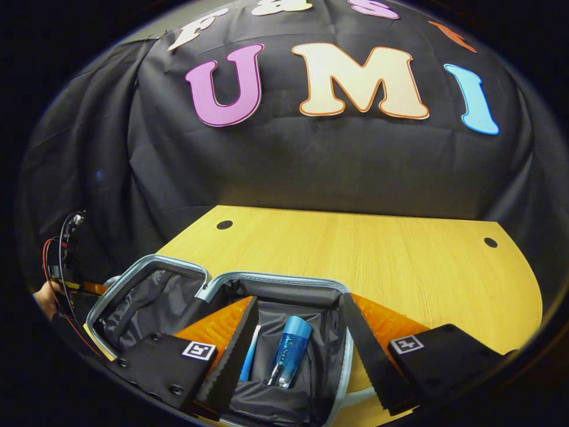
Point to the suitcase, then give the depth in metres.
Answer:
(158, 267), 0.366 metres

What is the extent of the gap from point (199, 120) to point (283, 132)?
1.055ft

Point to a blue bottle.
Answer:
(288, 350)

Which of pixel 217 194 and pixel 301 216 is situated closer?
pixel 301 216

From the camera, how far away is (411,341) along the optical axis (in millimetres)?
55

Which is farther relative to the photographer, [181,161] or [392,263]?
[181,161]

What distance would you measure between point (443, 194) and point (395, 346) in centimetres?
63.7

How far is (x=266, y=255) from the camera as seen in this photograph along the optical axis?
0.457 metres

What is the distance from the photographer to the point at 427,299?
257mm

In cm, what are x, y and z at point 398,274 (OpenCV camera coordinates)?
(24.5, 15.1, 33.7)

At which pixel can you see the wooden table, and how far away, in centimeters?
(392, 261), 37.8 centimeters

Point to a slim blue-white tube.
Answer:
[249, 356]

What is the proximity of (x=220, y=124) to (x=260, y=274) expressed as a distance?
0.545 m

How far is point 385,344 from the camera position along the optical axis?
64 millimetres

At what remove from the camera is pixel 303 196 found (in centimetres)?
62.5

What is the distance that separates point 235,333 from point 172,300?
0.299 m

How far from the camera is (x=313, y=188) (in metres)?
0.598

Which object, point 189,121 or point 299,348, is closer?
point 299,348

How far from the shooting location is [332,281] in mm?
260

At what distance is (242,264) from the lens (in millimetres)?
433

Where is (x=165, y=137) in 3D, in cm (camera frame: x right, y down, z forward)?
(-50.8, -36.3, 62.3)
